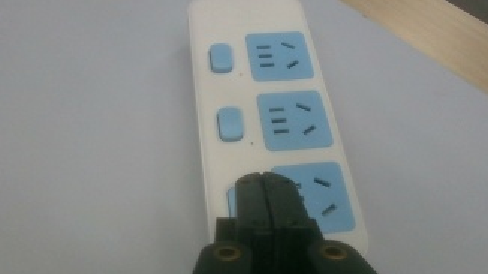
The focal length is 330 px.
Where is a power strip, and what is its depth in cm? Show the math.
Location: (267, 123)
Endpoints: (200, 133), (334, 120)
Apparent size = sqrt((334 - 200)**2 + (133 - 120)**2) = 135 px
Physical size ~ 7.1 cm
Distance = focal length * physical size / apparent size = 330 * 7.1 / 135 = 17.4 cm
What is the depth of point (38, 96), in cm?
19.7
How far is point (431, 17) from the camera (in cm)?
28.4
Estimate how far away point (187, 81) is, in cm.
20.9
